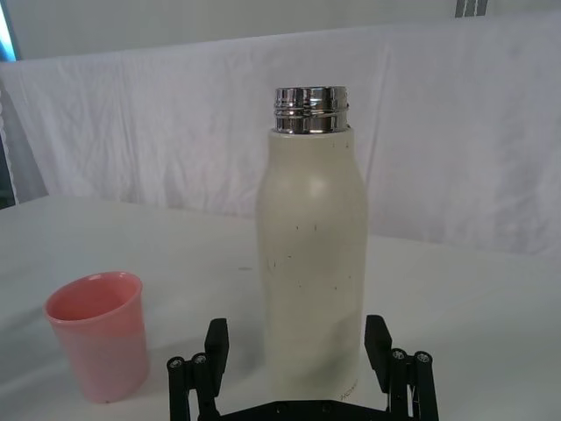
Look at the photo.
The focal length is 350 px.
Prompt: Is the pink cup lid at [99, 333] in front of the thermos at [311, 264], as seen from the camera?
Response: no

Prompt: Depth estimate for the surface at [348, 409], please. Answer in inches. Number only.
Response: 5.1

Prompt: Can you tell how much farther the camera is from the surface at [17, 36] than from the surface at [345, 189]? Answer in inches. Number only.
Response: 35.9

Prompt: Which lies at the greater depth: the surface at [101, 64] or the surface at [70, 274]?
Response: surface at [101, 64]

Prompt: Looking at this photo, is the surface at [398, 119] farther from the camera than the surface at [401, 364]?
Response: yes

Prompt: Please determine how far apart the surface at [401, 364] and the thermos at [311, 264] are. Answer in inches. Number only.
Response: 2.3

